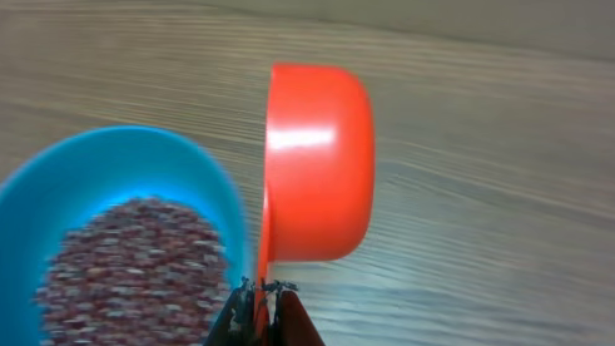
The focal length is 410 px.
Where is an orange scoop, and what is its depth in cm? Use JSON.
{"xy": [321, 142], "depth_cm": 10.2}
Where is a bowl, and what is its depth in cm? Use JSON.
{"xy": [115, 163], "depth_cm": 28.1}
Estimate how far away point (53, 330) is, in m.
0.254
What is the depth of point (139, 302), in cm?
25.9
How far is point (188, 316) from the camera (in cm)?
25.4
